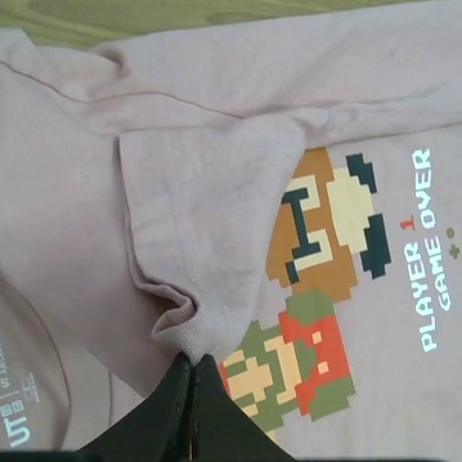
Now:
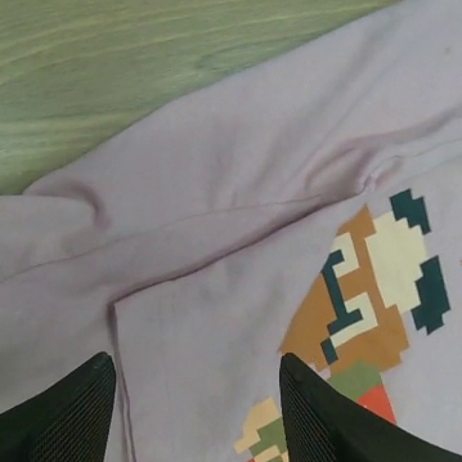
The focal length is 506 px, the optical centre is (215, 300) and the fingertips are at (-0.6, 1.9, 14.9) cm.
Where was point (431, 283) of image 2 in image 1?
[376, 236]
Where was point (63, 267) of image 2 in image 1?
[86, 107]
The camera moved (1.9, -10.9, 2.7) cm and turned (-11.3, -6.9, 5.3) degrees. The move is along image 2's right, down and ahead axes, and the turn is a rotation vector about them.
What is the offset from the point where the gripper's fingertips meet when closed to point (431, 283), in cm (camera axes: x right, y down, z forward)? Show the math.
In image 1: (376, 236)
Lens distortion: small
Without the rotation = (376, 236) rotated by (11.3, 6.9, -5.3) degrees = (444, 105)
Parallax in y = 105 - 283 = -178 px
Pixels from centre = 105 - 300 = -195 px
Depth = (focal length × move down - pixels from centre × move ahead) / parallax = (506 × (-10.9) - (-195) × 2.7) / (-178) = (-5515.4 - (-526.5)) / (-178) = -4988.9 / (-178) = 28.0 cm
Right of the camera = (x - centre x) × depth / focal length = (431 - 215) × 28.0 / 506 = 12.0 cm
Down from the camera = (y - centre y) × depth / focal length = (283 - 300) × 28.0 / 506 = -0.9 cm
From the fingertips = (right, down, depth) - fingertips = (12.0, -0.9, 28.0) - (-0.6, 1.9, 14.9) = (12.6, -2.8, 13.1) cm
If I closed now, would that point be between the fingertips? no
